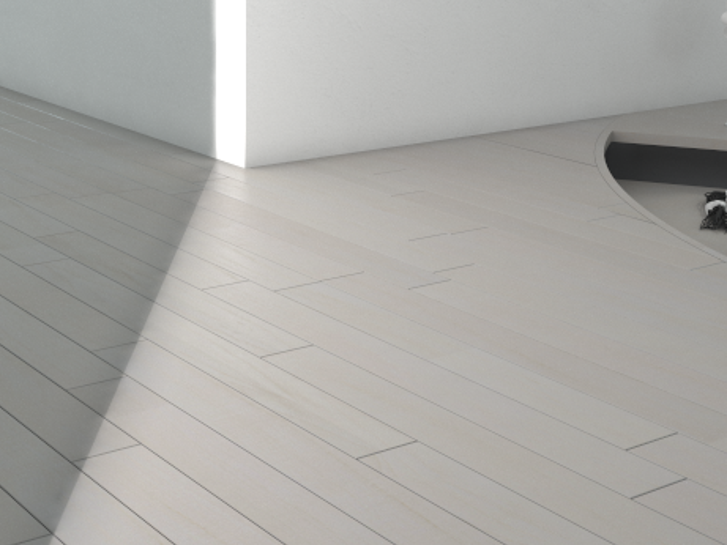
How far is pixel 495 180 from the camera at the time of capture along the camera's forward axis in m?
4.23

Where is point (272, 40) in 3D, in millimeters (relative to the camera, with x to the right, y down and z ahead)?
(-281, -716, 4263)

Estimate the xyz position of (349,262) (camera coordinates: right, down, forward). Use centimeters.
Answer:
(-4, -3, 337)

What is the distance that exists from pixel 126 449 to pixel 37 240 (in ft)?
4.31

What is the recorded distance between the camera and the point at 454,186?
163 inches

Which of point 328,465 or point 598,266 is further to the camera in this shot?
point 598,266

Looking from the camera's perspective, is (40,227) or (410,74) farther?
(410,74)

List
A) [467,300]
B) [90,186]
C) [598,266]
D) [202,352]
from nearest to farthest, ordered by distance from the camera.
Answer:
1. [202,352]
2. [467,300]
3. [598,266]
4. [90,186]

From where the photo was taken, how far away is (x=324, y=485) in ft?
7.22

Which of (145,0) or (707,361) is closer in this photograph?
(707,361)

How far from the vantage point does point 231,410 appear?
248cm

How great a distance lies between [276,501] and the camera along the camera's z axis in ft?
7.03

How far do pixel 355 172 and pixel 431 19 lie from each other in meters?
0.68

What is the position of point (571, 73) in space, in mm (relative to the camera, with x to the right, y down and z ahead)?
(752, -725, 5113)

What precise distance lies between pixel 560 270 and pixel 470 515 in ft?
4.33

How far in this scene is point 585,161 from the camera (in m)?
4.51

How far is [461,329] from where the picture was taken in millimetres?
2923

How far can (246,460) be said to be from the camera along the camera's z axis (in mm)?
2279

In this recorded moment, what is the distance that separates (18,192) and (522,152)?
5.48 ft

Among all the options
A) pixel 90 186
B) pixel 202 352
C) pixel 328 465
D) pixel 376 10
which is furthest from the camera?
pixel 376 10

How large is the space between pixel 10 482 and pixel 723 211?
2.94 metres

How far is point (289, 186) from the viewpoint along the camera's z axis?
4.10 m

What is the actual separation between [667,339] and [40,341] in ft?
4.16
